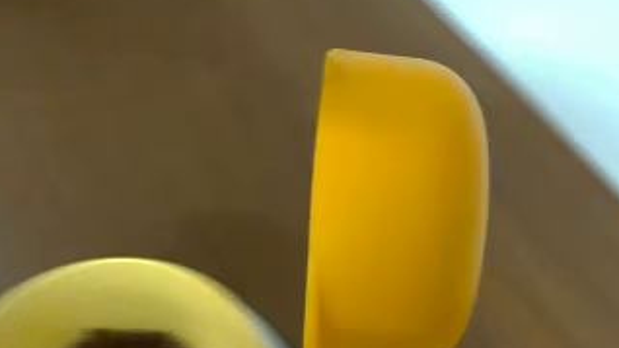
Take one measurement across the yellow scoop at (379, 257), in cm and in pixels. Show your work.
Real span ~ 2.9 cm
Opposite edges: (308, 254), (481, 263)
Apparent span = sqrt((481 - 308)**2 + (263 - 254)**2) = 173 px
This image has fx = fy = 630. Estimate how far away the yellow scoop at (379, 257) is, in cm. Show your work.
Depth = focal length * real span / apparent span = 630 * 2.9 / 173 = 10.6 cm
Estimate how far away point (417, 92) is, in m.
0.11
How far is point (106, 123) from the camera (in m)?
0.40
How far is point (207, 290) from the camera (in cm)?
25.5
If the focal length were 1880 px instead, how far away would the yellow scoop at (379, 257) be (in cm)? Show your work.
Depth = focal length * real span / apparent span = 1880 * 2.9 / 173 = 31.5 cm
